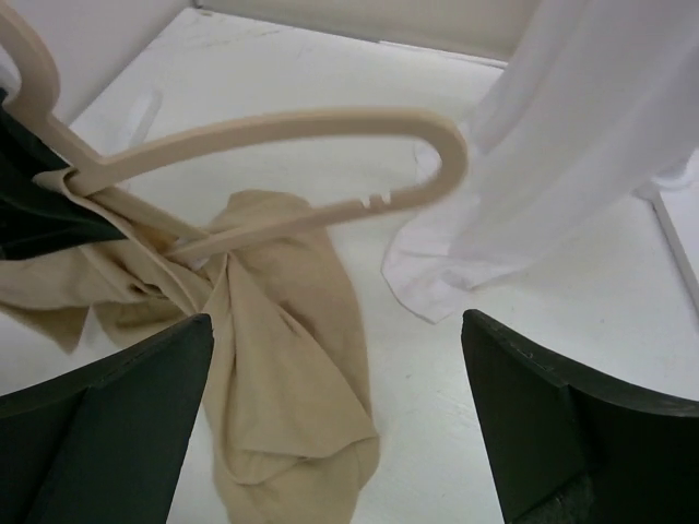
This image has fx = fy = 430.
pixel (x=249, y=250) vs pixel (x=561, y=159) closest:
Pixel (x=561, y=159)
distance from camera to pixel (x=111, y=479):
8.7 cm
pixel (x=643, y=391) ↔ pixel (x=561, y=159) distance:
31.0 cm
pixel (x=449, y=106) depth estimate:
59.5 cm
depth at pixel (x=158, y=103):
67.2 cm
sensor-to-pixel (x=643, y=391) distance:
7.8 cm
